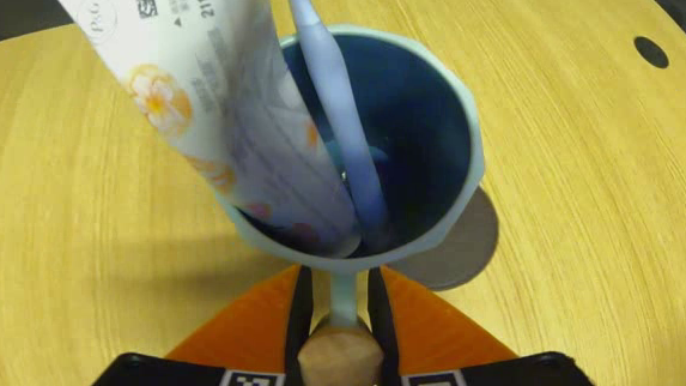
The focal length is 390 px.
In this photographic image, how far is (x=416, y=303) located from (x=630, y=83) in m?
0.455

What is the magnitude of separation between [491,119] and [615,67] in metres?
0.229

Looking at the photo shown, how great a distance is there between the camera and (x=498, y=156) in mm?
322

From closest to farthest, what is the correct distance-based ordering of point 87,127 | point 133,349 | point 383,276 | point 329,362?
point 329,362
point 383,276
point 133,349
point 87,127

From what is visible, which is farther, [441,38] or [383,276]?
[441,38]

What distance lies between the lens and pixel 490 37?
36.5 centimetres

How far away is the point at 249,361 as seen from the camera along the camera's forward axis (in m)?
0.092

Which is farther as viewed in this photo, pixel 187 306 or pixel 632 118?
pixel 632 118

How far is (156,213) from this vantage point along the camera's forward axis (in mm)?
287

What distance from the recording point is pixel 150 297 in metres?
0.263

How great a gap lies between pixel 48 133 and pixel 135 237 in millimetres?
166

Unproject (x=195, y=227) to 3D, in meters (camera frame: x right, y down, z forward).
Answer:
(-0.114, 0.035, 0.286)

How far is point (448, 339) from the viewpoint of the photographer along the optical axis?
0.102 m

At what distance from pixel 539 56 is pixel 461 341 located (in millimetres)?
390

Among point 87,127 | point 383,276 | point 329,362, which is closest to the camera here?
point 329,362

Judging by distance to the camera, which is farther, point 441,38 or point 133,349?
point 441,38

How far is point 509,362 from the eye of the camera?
0.082 metres

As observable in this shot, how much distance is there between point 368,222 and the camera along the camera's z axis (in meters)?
0.146

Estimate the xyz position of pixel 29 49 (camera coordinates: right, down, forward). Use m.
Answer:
(-0.399, -0.174, 0.330)

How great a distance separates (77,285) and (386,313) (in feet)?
0.892

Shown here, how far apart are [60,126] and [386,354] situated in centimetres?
37.7

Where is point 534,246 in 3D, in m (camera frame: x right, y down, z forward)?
(0.159, 0.059, 0.294)

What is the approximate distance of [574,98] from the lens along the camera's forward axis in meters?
0.354
